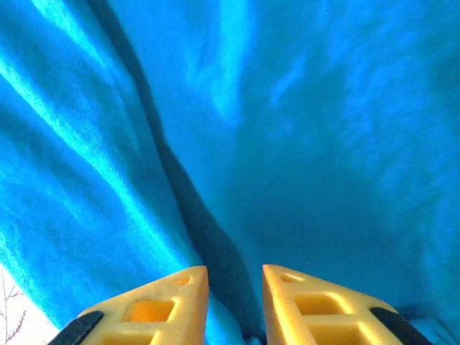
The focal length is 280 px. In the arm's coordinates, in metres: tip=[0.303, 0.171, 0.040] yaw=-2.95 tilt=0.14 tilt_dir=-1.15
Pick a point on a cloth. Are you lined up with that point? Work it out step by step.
Cloth: pixel (237, 136)
Going straight down, the gripper lands at: (236, 239)
Offset right in the image ≈ 0.000 m
Offset up in the image ≈ 0.044 m
Image right, in the arm's axes = (cos(yaw), sin(yaw)) = (cos(-2.95), sin(-2.95)) = (-0.982, -0.190)
Image up, in the arm's axes = (-sin(yaw), cos(yaw)) = (0.190, -0.982)
Move = offset right × image right + offset up × image up = 0.000 × (-0.982, -0.190) + 0.044 × (0.190, -0.982) = (0.008, -0.043) m
New position = tip + move = (0.303, 0.171) + (0.008, -0.043) = (0.311, 0.128) m
Distance to move = √(0.008² + (-0.043)²) = 0.044 m
Lined up (within 0.02 m)? 0.044 ≥ 0.02, so no
